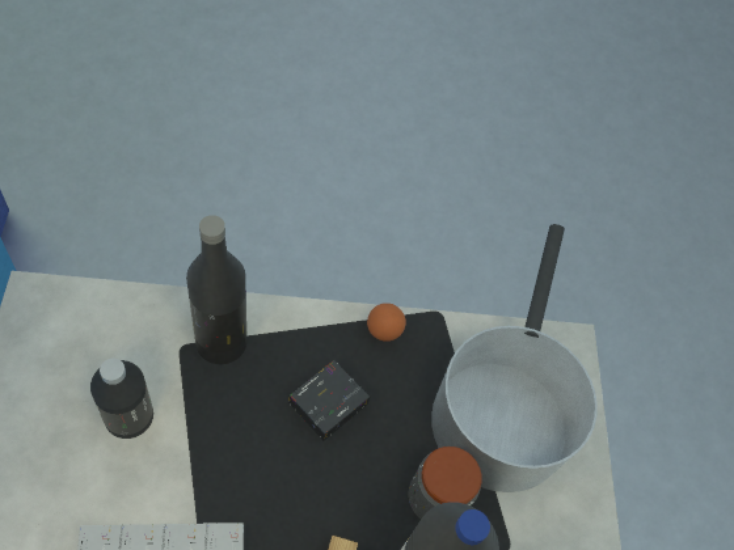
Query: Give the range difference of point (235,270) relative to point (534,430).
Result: approx. -0.16 m
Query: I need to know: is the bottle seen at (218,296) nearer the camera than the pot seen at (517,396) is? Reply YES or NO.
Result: YES
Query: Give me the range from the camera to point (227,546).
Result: approx. 1.03 m
